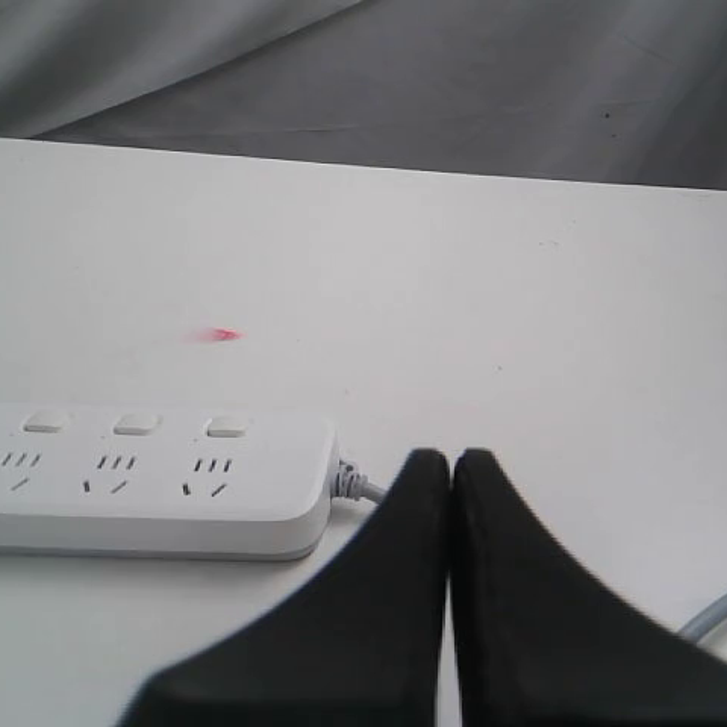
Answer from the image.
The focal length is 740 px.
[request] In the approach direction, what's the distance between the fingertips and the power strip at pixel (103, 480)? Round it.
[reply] Approximately 18 cm.
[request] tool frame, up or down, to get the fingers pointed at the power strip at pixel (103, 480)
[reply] It's down.
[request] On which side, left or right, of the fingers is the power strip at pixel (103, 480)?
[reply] It's left for the power strip at pixel (103, 480).
